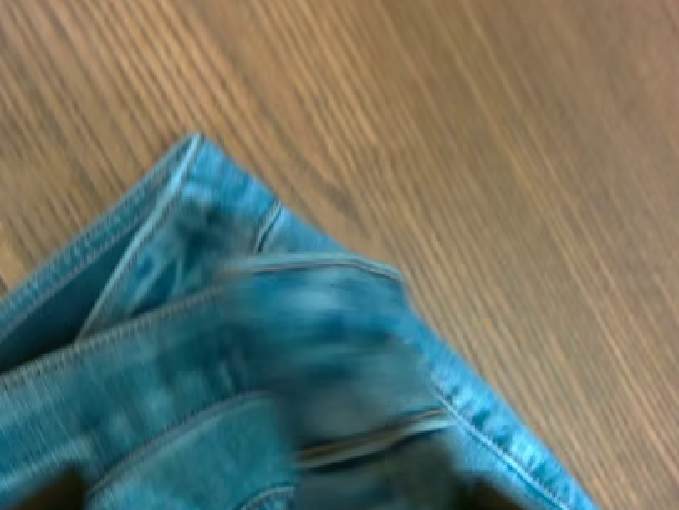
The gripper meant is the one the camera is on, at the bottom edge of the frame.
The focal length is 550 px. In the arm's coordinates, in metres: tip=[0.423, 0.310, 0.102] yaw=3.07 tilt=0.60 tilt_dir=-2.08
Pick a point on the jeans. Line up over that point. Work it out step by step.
Jeans: pixel (208, 363)
Spot straight below the gripper: (196, 416)
Offset right in the image ≈ 0.004 m
Offset up in the image ≈ 0.019 m
Image right, in the arm's axes = (cos(yaw), sin(yaw)) = (cos(3.07), sin(3.07)) = (-0.997, 0.072)
Image up, in the arm's axes = (-sin(yaw), cos(yaw)) = (-0.072, -0.997)
Move = offset right × image right + offset up × image up = 0.004 × (-0.997, 0.072) + 0.019 × (-0.072, -0.997) = (-0.005, -0.019) m
Target = tip + move = (0.423, 0.310) + (-0.005, -0.019) = (0.418, 0.291) m
Distance to move = √((-0.005)² + (-0.019)²) = 0.01965 m
Lined up before moving (within 0.02 m)? 0.01965 < 0.02, so yes
